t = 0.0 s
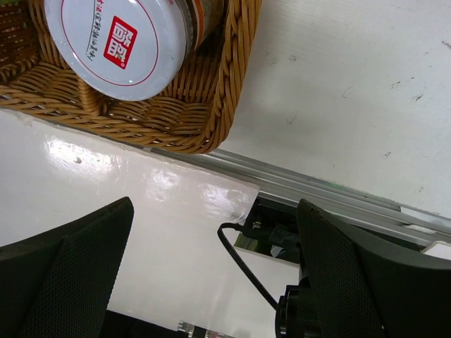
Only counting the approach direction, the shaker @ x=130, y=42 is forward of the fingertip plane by 4 centimeters.
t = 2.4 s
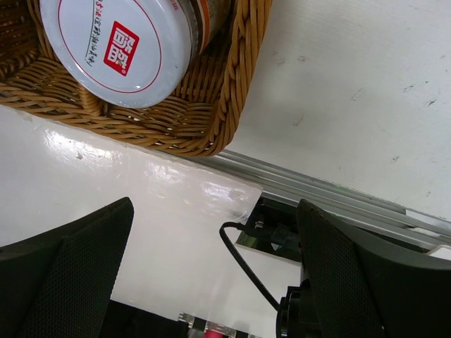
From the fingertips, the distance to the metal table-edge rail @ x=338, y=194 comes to 18 centimeters.
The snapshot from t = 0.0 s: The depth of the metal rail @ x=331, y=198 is 30 centimeters.
